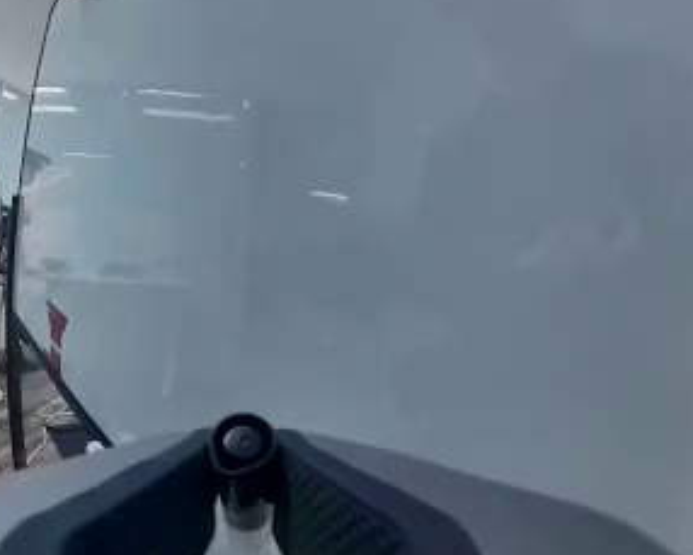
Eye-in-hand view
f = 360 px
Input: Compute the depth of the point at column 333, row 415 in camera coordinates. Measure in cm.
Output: About 15.7cm
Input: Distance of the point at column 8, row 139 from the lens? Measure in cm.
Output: About 205.5cm
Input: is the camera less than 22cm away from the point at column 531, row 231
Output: Yes
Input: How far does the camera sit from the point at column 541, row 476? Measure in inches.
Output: About 4.4in
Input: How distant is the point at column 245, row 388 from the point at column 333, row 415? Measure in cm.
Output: About 5.7cm
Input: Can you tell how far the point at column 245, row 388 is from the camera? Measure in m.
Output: About 0.188m
